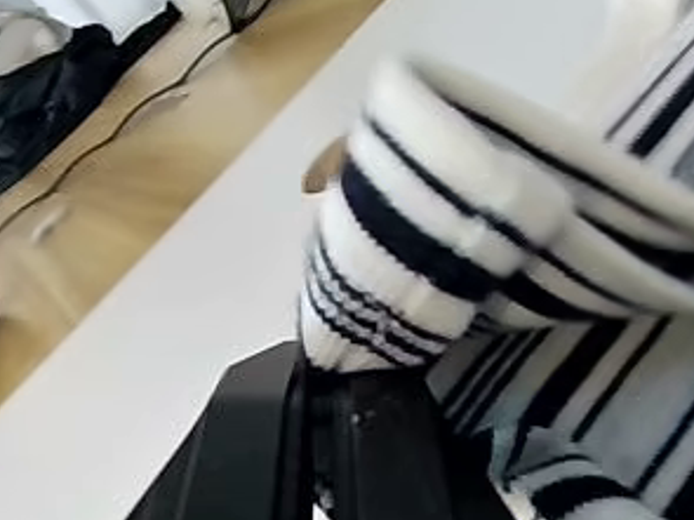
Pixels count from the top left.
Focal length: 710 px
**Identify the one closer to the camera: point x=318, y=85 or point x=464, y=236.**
point x=464, y=236

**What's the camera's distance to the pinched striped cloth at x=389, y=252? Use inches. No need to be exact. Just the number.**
3

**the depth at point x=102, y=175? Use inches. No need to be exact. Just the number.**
27

